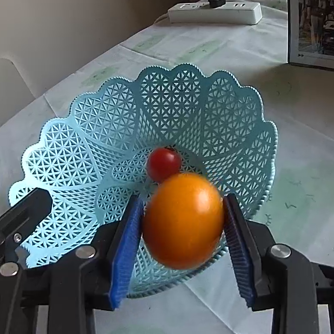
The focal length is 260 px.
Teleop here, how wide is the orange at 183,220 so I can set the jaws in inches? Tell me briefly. Somewhere near 1.3 inches.
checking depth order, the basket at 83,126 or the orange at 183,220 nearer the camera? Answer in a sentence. I'd say the orange.
